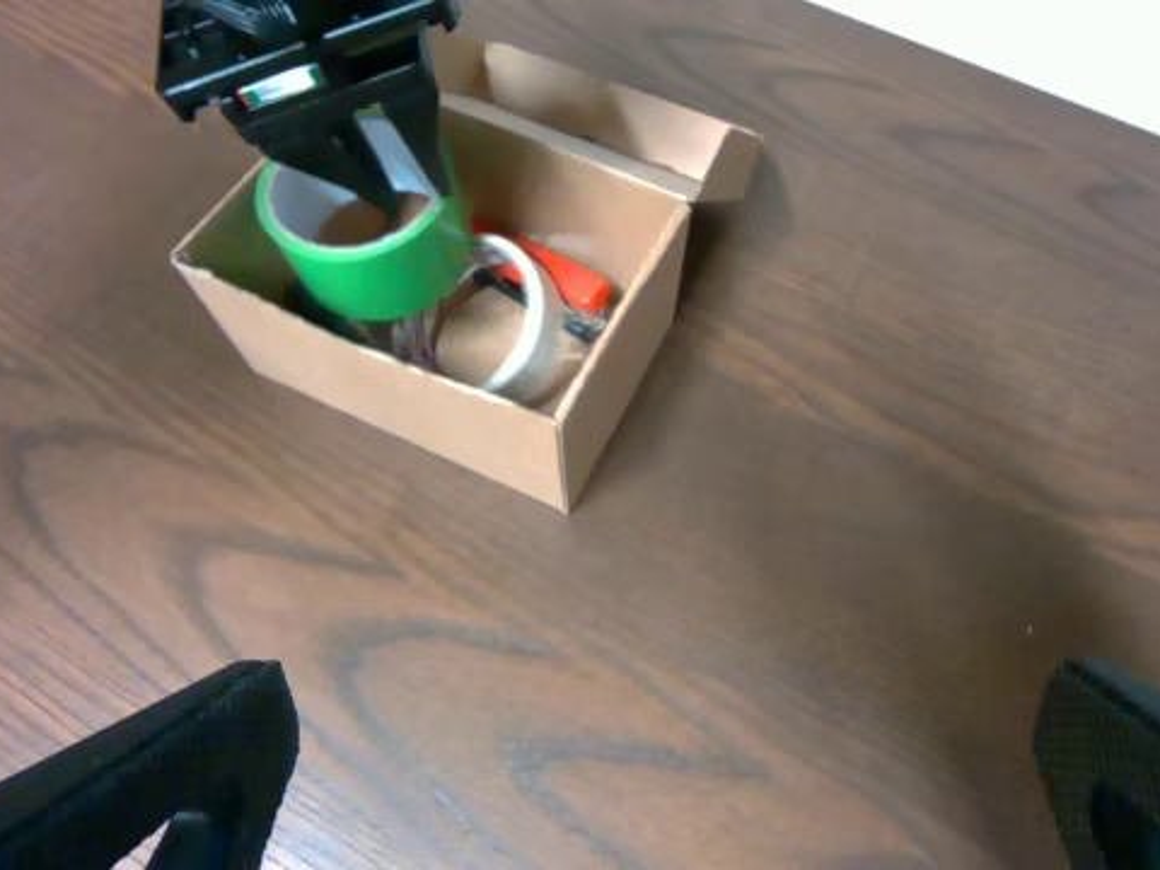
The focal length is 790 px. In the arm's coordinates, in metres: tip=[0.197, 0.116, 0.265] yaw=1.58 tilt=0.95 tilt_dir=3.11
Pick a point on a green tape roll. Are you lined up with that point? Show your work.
Green tape roll: pixel (380, 279)
Where the gripper would land if lowered vertically: (621, 831)
Gap right in the picture: about -0.111 m
Gap up in the picture: about 0.202 m
Picture right, in the arm's axes = (cos(yaw), sin(yaw)) = (cos(1.58), sin(1.58)) = (-0.009, 1.000)
Picture up, in the arm's axes = (-sin(yaw), cos(yaw)) = (-1.000, -0.009)
Move = gap right * picture right + gap up * picture up = -0.111 * (-0.009, 1.000) + 0.202 * (-1.000, -0.009) = (-0.201, -0.113) m
New position = tip + move = (0.197, 0.116) + (-0.201, -0.113) = (-0.004, 0.003) m
Distance to move = sqrt((-0.201)^2 + (-0.113)^2) = 0.231 m
Lined up (within 0.02 m)? 0.231 >= 0.02, so no
